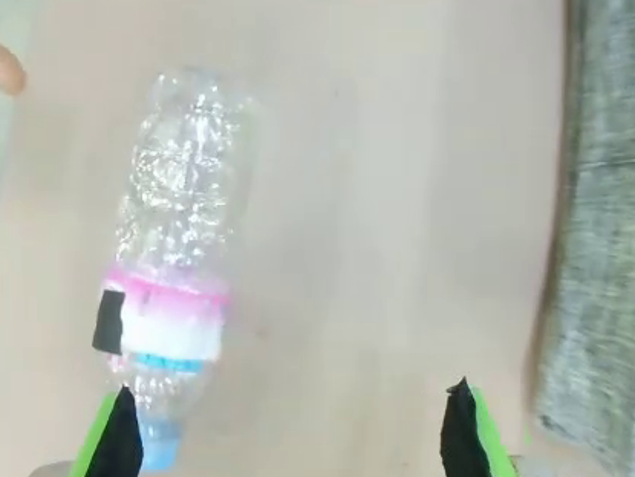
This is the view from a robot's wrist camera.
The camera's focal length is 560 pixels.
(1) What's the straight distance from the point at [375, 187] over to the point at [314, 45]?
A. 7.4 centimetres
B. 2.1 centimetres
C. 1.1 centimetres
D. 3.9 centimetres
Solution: A
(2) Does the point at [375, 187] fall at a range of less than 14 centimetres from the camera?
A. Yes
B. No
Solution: B
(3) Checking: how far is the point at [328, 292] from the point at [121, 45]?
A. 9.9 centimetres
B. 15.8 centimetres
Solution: B
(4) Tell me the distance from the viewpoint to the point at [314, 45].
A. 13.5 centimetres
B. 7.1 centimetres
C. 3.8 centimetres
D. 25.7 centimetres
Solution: D
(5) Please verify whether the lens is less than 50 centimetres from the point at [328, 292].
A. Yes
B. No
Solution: A
